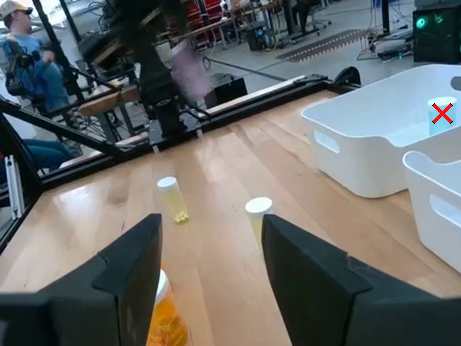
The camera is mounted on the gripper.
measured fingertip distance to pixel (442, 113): 0.365 m.
